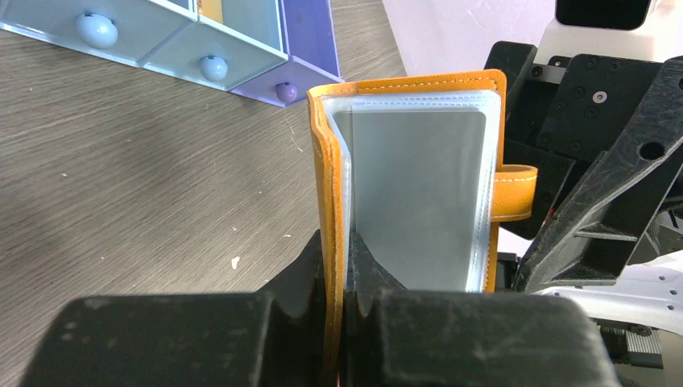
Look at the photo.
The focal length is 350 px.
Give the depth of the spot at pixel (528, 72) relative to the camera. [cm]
18.8

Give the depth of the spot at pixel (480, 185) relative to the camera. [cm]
12.9

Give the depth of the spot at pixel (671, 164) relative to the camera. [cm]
14.7

